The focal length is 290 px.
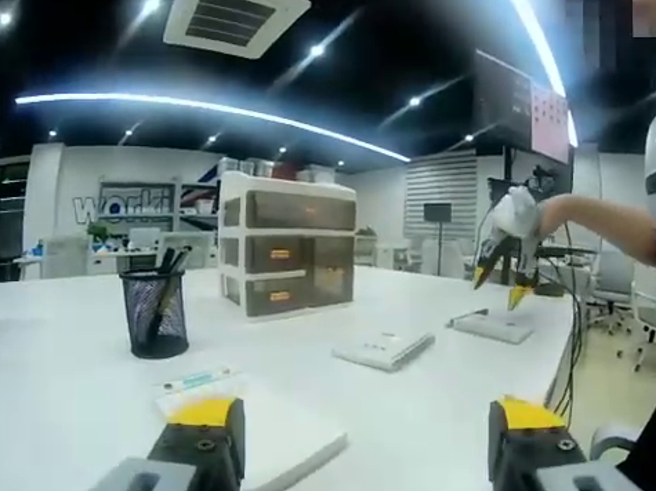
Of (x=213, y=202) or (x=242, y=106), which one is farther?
(x=213, y=202)

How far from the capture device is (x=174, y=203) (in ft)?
14.867

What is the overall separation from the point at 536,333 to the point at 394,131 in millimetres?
4765

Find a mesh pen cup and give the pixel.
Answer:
(156, 313)

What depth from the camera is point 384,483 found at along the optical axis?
123 millimetres

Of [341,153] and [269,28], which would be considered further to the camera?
[341,153]

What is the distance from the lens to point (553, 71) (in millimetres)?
1703

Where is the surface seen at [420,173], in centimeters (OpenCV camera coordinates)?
(179.8, -146.1, 545.1)

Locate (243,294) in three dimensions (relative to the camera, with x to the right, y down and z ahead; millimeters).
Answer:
(-135, 75, 444)

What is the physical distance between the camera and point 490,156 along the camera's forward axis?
450.3cm

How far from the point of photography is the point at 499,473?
56 mm

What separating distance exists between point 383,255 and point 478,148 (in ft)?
9.071

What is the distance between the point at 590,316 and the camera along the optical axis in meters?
2.467

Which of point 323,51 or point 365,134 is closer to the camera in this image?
point 323,51

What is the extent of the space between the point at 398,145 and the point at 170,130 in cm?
413.3

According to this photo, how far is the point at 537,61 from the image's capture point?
195.0cm

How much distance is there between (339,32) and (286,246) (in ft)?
8.826

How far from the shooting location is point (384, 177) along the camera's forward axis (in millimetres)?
6018
